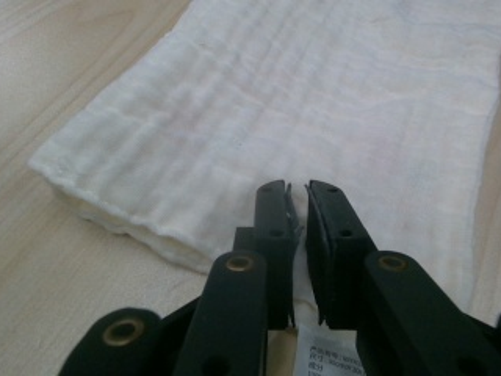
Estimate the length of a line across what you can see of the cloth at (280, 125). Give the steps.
Actual size ≈ 15.9 cm
Edge pixels: (92, 101), (485, 153)
Apparent size = √((485 - 92)² + (153 - 101)²) = 396 px
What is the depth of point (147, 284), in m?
0.103
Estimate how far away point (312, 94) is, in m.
0.135
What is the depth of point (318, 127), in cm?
12.2
